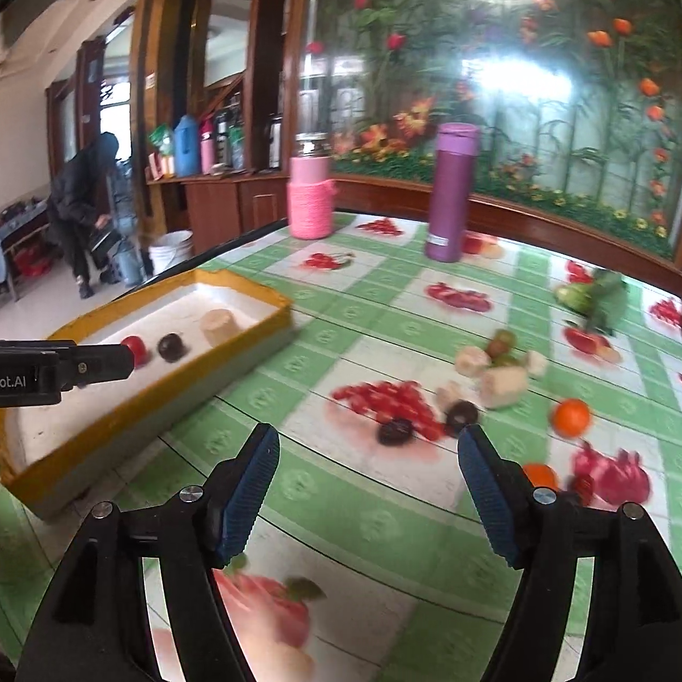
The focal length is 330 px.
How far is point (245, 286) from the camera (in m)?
0.32
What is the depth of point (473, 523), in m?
0.17
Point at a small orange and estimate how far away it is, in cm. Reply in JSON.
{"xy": [572, 417], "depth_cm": 21.7}
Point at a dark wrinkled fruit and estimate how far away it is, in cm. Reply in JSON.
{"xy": [462, 414], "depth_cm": 22.3}
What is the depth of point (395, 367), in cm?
29.0
